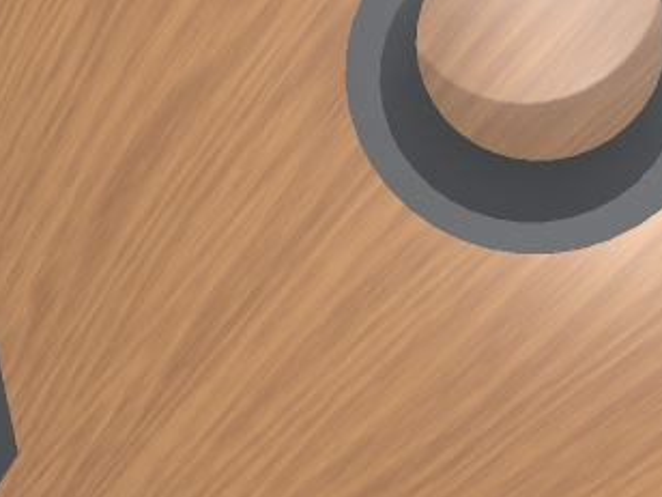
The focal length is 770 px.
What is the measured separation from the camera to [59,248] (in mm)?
328

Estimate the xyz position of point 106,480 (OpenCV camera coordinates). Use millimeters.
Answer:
(-106, 109, 385)

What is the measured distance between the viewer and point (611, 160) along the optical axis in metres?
0.222

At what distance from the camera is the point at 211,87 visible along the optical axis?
0.272 m

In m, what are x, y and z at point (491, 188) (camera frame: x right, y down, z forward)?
(0.048, -0.018, 0.226)

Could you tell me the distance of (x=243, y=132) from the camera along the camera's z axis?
0.907 feet

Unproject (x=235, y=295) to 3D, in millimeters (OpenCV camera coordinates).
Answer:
(-38, 18, 311)

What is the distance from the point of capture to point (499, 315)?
0.914ft

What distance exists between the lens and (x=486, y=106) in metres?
0.245

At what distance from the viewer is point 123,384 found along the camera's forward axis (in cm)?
35.2

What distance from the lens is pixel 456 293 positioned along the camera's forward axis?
11.03 inches

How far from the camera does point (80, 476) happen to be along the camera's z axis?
389 mm
